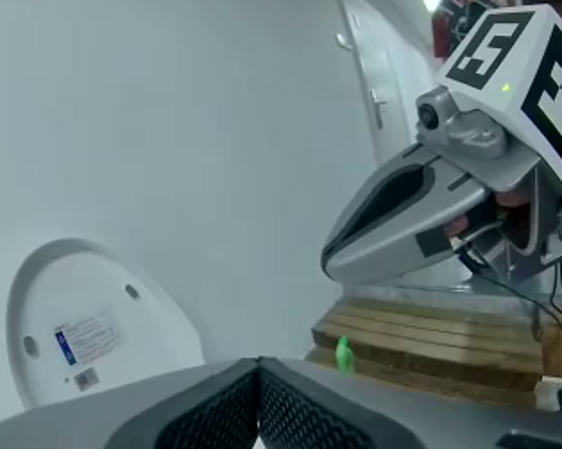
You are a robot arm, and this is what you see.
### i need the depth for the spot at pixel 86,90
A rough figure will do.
59 cm from the camera.

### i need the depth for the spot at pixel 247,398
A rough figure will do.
10 cm from the camera.

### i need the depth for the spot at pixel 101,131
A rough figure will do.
63 cm from the camera.

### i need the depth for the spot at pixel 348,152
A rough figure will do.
168 cm from the camera.

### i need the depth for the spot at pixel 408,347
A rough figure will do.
106 cm from the camera.

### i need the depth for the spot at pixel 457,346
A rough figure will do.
98 cm from the camera.

